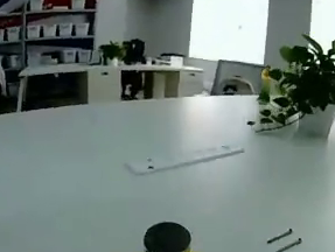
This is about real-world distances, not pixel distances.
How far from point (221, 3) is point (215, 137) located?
3.54m

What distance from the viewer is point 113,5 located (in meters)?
4.86

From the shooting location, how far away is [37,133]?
2.048 feet

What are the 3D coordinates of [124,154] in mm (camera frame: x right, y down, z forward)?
(-95, 62, 536)

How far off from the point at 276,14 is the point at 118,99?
7.194 ft

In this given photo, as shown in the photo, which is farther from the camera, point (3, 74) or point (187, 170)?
point (3, 74)

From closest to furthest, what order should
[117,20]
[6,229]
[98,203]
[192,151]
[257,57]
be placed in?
[6,229] < [98,203] < [192,151] < [257,57] < [117,20]

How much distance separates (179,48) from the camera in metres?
4.55

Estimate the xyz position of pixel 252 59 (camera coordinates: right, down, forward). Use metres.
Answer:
(1.151, -0.910, 3.139)

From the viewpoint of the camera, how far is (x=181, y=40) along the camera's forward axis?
4462mm

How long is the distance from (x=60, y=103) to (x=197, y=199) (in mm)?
3723

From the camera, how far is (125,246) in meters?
0.28

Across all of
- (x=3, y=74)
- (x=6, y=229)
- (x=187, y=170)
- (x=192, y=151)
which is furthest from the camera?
(x=3, y=74)

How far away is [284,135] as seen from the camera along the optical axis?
0.76m

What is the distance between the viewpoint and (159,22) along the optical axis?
5054 mm

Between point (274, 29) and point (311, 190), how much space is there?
2765 millimetres

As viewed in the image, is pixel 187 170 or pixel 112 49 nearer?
pixel 187 170

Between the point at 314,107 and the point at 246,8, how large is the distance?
2.90 meters

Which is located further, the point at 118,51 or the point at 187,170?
the point at 118,51

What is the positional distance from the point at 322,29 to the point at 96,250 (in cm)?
286.2

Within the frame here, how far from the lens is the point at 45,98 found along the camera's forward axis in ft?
12.24

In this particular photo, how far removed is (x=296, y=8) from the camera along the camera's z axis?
92.23 inches

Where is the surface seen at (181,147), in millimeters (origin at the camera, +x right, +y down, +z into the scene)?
(34, 52, 591)
